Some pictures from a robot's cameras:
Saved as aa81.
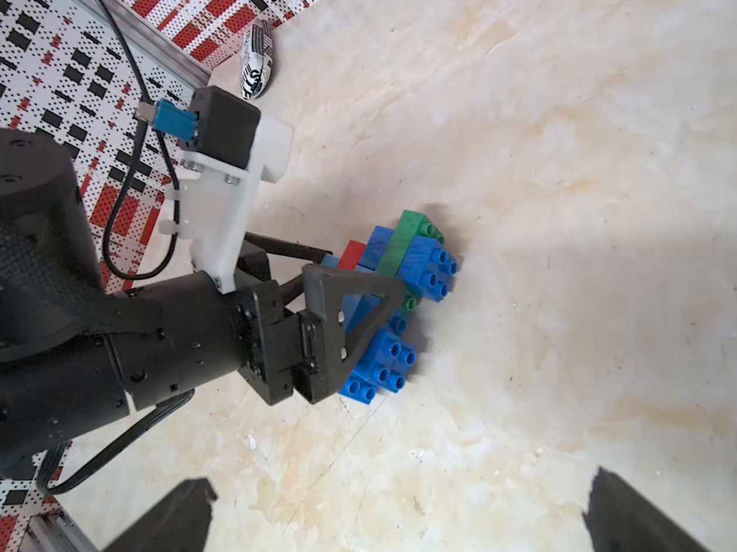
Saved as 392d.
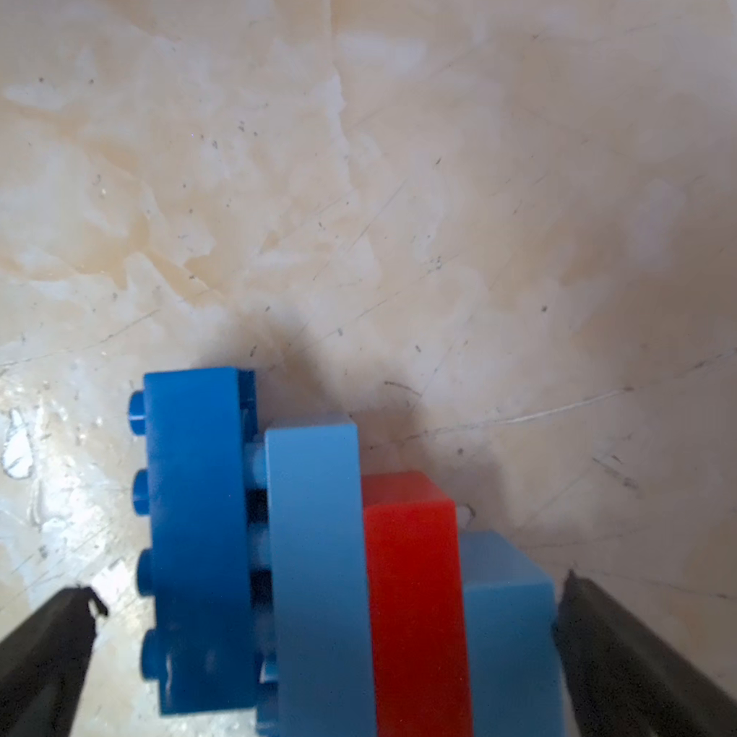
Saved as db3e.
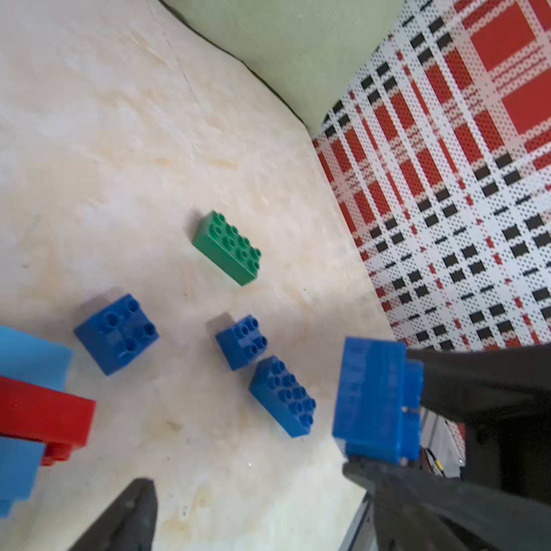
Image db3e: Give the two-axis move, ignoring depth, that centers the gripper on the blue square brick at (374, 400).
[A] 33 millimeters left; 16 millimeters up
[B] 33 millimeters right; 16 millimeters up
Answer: B
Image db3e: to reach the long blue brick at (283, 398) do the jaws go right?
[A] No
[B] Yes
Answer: B
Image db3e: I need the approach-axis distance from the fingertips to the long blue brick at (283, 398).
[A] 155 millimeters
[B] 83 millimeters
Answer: A
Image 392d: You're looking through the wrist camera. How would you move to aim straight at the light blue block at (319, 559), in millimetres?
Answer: 1 millimeter left; 8 millimeters up
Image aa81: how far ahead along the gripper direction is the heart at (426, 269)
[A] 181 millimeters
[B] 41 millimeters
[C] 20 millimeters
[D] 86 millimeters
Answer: A
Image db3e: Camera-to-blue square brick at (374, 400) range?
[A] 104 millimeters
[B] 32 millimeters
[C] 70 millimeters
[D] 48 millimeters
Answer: A
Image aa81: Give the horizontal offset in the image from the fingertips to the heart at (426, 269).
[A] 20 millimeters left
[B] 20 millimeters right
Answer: B
